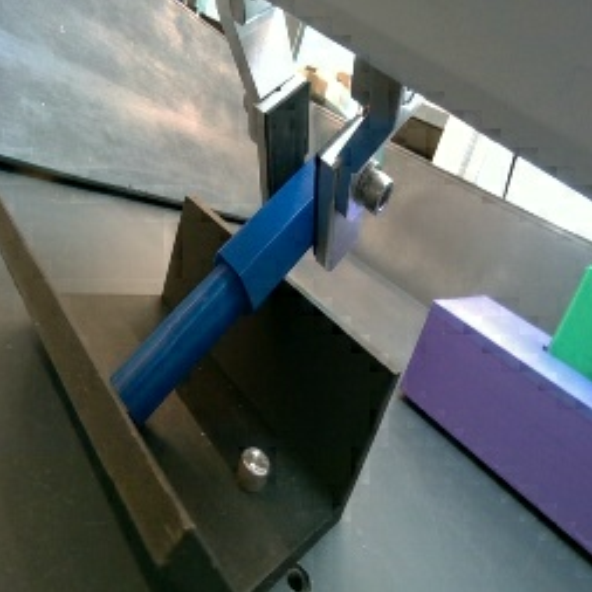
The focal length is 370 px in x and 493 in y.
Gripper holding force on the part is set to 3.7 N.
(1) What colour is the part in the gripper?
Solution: The part in the gripper is blue.
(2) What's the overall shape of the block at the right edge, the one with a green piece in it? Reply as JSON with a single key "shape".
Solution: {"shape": "rectangular block"}
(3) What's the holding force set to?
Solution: 3.7 N
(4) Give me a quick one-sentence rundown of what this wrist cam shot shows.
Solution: A gripper is holding a stepped part at an angle over an open dark channel-shaped holder, with another block with something slotted into it off to the right.
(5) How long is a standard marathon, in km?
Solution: About 42.2 km
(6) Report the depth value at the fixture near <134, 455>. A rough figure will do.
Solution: 64 millimeters
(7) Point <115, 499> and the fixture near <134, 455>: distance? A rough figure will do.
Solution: 48 millimeters
